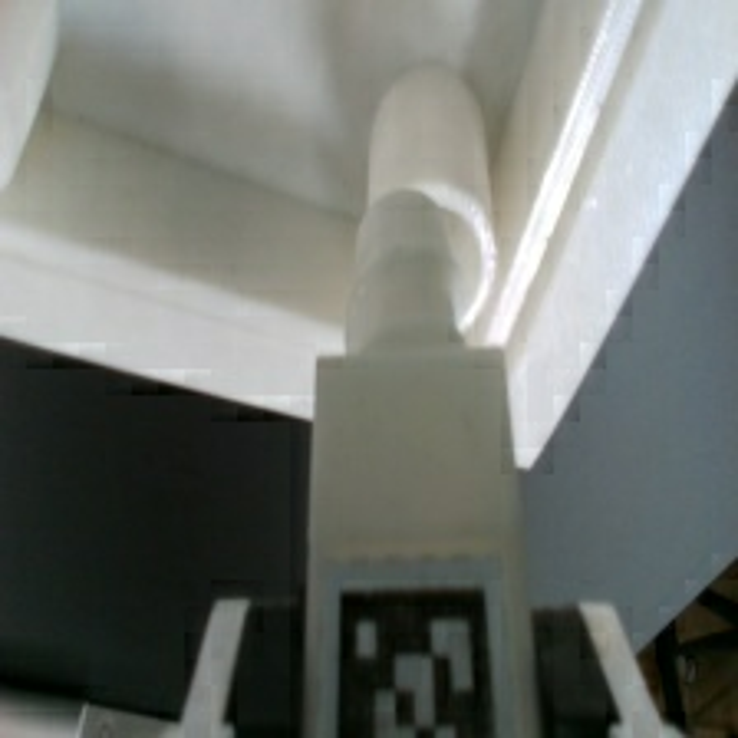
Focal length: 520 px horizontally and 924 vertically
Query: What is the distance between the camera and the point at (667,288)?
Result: 0.17 m
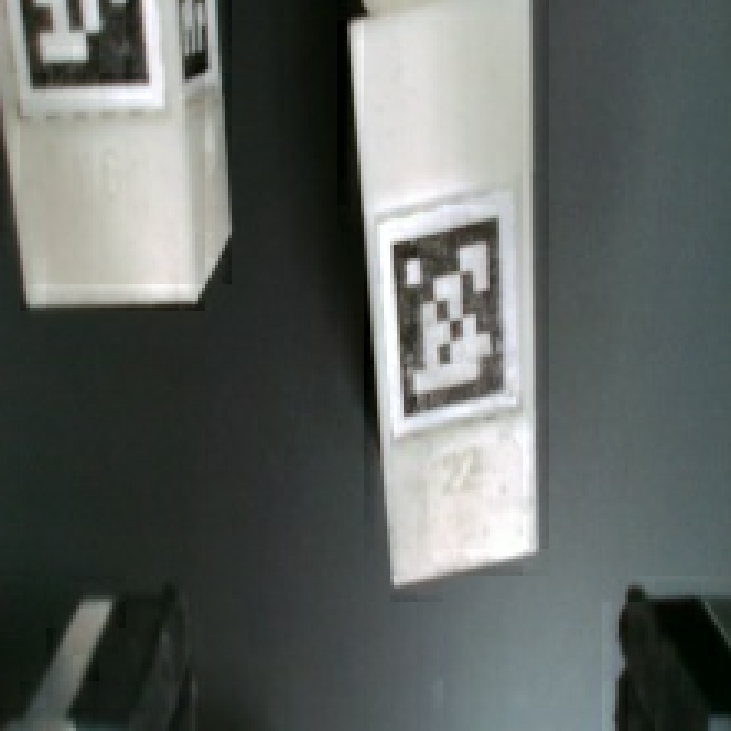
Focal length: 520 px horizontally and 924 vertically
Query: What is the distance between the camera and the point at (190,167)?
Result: 0.09 m
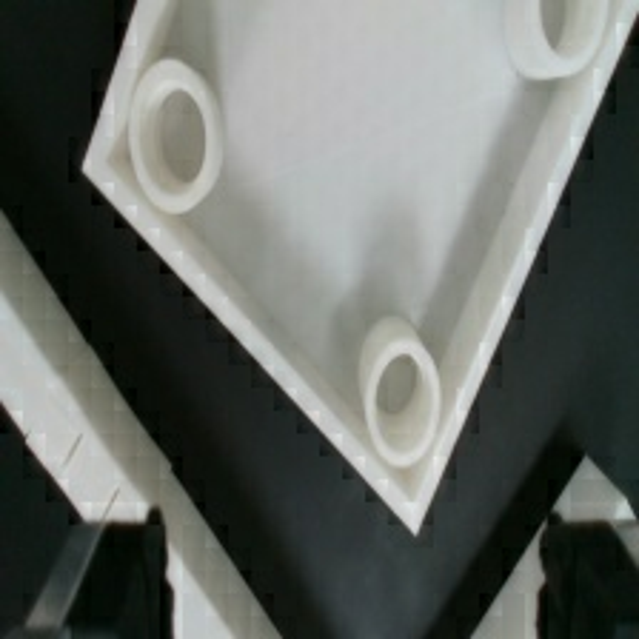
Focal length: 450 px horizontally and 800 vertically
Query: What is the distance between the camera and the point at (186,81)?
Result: 0.17 m
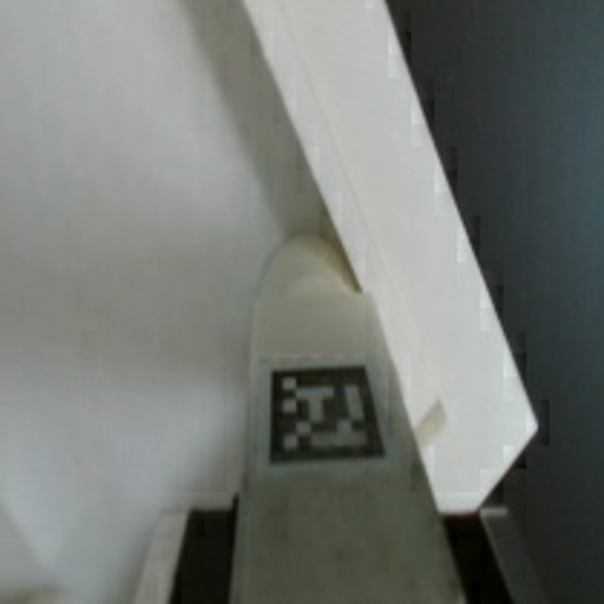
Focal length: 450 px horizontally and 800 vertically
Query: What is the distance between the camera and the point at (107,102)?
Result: 0.13 m
